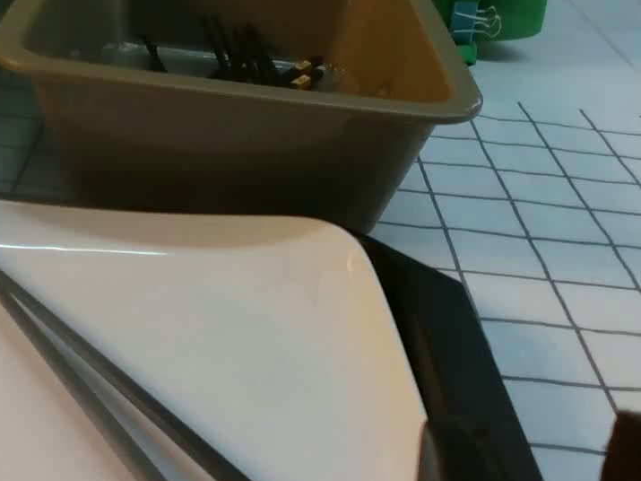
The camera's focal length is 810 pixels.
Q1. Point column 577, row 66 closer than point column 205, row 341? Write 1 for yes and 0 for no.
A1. 0

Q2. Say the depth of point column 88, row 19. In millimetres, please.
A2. About 517 mm

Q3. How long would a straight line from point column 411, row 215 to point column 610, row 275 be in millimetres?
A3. About 113 mm

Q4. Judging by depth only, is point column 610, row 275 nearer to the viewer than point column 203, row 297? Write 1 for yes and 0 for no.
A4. 0

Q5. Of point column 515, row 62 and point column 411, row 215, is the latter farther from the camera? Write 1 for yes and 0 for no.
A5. 0

